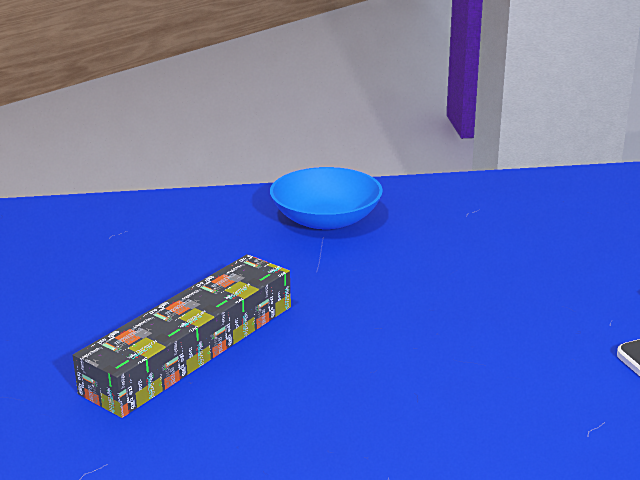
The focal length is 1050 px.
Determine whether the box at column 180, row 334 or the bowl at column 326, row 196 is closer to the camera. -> box
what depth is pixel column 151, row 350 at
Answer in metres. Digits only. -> 0.747
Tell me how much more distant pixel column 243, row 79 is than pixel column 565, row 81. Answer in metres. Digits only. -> 1.748
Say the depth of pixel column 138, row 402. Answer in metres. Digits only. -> 0.744
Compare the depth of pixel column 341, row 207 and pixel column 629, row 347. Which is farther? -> pixel column 341, row 207
